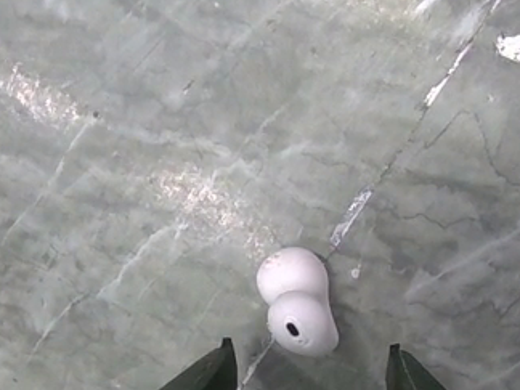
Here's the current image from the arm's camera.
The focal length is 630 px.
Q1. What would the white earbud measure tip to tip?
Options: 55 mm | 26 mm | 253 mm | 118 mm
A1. 26 mm

